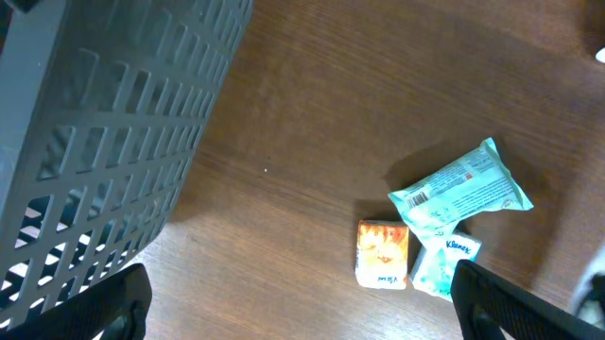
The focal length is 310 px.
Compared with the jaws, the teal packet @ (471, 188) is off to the right.
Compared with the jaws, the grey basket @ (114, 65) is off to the left.
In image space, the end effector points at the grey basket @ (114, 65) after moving up.
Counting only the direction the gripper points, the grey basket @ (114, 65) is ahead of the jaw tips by 0.098 metres.
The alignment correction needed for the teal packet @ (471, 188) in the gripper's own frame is 0.175 metres to the right and 0.085 metres down.
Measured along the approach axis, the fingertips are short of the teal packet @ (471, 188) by 0.209 metres.
